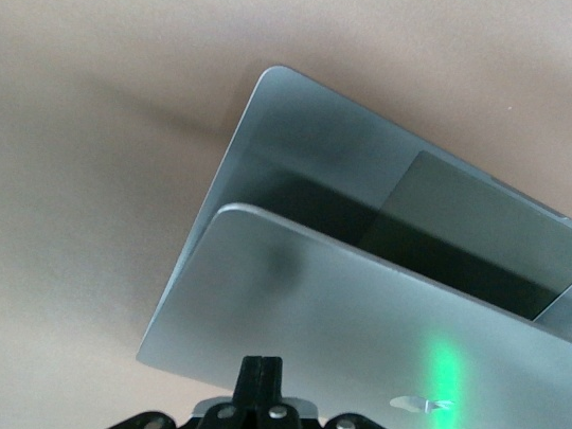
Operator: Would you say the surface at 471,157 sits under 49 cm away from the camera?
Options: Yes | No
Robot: Yes
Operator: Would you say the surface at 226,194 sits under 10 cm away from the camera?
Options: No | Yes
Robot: No
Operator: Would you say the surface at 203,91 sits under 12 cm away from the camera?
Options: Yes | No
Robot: No
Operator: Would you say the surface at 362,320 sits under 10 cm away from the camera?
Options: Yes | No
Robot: No
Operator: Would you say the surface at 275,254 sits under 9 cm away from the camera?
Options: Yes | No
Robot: No
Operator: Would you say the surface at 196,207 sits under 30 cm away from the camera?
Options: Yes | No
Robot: Yes
